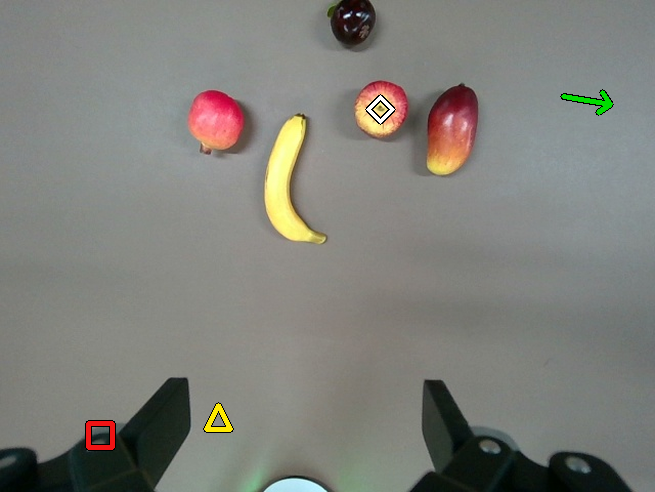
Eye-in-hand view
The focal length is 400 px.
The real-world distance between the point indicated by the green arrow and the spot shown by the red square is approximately 27.8 inches.
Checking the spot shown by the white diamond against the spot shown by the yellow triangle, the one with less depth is the spot shown by the white diamond.
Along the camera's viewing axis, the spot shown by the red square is 4.2 inches out.
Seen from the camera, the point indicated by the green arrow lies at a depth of 22.3 inches.
